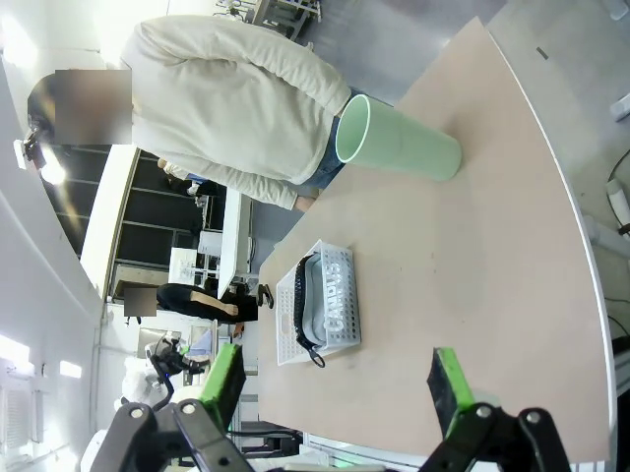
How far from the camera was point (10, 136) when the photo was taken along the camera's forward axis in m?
2.51

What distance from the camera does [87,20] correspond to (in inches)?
109.55

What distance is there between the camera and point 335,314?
1.947ft

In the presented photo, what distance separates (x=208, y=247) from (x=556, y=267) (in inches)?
176.67

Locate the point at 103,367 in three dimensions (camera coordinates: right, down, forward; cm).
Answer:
(-311.2, 181.5, 461.6)

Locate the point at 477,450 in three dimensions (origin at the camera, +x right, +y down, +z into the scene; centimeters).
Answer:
(4.5, 5.4, 7.8)

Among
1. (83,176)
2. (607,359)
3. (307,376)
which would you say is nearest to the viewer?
(607,359)

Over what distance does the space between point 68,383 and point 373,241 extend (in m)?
4.96

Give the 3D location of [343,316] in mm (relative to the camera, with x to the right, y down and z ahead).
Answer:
(56, 115, 592)

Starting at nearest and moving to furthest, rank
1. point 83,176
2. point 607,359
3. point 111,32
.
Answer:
point 607,359
point 111,32
point 83,176

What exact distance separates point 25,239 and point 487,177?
4151mm

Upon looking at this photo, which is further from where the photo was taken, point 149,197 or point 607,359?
point 149,197

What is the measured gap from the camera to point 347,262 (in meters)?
0.65

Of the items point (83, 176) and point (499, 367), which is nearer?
point (499, 367)

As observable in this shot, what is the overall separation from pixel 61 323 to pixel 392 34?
470.1 cm

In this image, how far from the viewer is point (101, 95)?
0.60 m

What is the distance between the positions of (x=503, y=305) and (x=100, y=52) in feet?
14.90

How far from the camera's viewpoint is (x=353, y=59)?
2.39 m

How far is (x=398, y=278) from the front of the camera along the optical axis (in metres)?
0.52

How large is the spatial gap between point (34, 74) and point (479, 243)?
4.80 meters

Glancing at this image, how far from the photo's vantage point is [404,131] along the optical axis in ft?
1.19

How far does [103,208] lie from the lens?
14.508 ft

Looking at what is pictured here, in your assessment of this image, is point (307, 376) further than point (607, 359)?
Yes
